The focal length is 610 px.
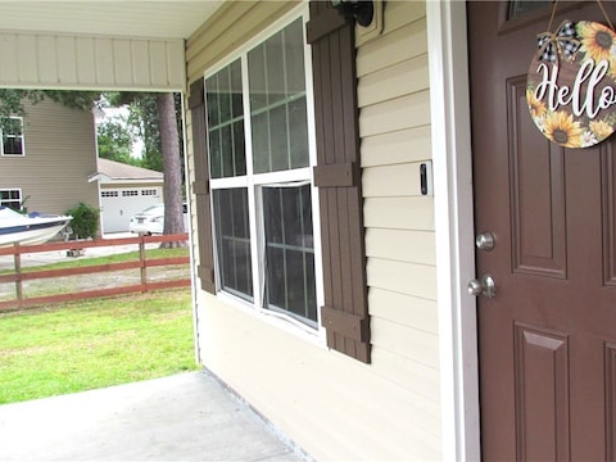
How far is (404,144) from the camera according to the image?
6.58ft

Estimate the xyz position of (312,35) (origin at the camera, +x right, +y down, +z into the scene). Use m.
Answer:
(0.02, -0.81, 2.50)

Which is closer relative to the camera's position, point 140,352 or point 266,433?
point 266,433

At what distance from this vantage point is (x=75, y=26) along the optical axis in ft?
12.9

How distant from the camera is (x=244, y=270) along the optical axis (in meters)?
3.62

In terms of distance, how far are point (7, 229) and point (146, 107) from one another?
790 cm

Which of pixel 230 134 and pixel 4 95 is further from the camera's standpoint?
pixel 4 95

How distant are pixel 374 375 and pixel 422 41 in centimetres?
123

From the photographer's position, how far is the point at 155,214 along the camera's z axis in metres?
19.3

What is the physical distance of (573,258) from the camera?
4.80 feet

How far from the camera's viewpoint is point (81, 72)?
413 centimetres

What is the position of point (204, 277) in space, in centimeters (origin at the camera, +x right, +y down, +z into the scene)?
(-73, 33, 433)

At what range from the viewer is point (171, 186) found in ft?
43.1

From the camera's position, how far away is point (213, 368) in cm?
447

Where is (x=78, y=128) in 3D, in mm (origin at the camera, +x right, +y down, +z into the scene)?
(-6691, -2985, 18036)

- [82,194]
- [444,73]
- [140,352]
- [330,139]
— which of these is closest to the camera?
[444,73]

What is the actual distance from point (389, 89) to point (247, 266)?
1763mm

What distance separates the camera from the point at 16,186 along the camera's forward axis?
55.8 feet

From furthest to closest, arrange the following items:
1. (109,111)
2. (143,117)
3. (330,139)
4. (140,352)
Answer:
(109,111)
(143,117)
(140,352)
(330,139)

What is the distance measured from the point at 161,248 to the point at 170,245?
13.6 inches

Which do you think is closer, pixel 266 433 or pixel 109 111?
pixel 266 433

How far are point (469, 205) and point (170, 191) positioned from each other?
12.0 m

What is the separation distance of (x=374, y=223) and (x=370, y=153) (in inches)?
10.2
